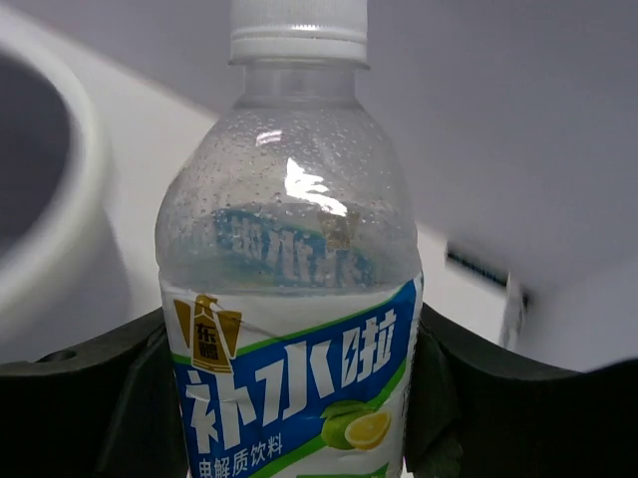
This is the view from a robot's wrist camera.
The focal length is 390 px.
In this image, the depth of the white cap is roughly 9.0 cm.
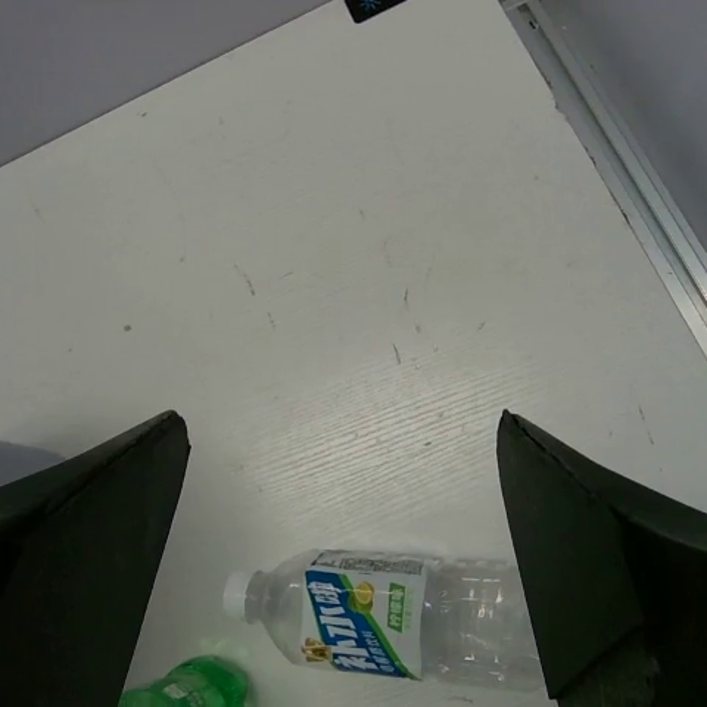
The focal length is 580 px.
In this image, the depth of the white cap is roughly 36.8 cm.
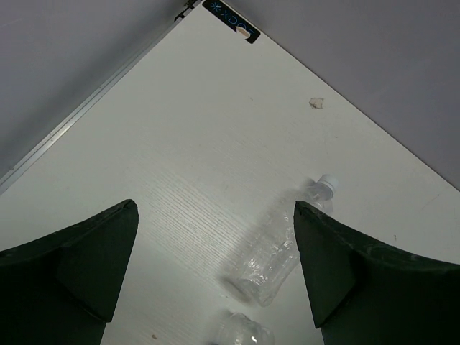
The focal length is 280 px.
In this image, the depth of the white cap is roughly 41.5 cm.
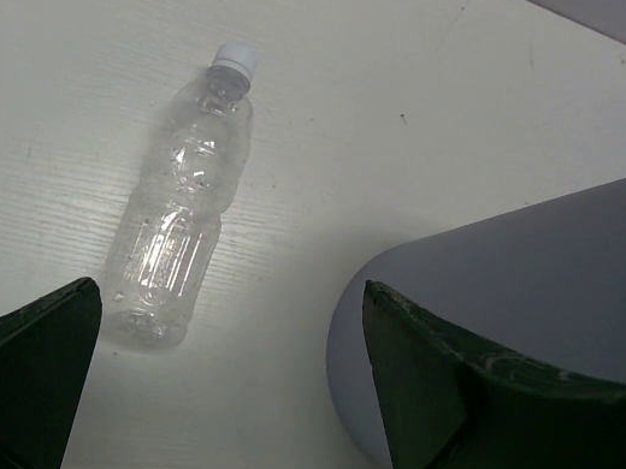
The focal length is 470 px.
In this image, the depth of the white cap is roughly 32.6 cm.
